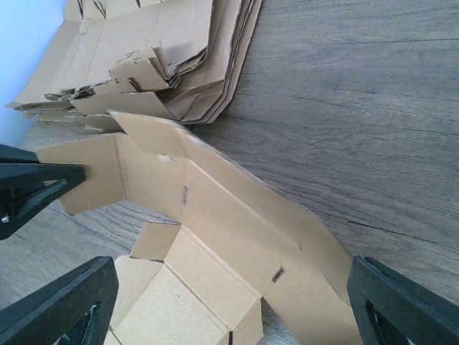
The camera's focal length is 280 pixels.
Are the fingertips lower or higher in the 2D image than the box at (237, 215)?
Lower.
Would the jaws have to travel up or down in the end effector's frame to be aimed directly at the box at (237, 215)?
Down.
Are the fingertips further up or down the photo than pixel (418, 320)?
Up.
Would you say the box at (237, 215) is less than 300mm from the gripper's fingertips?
Yes.
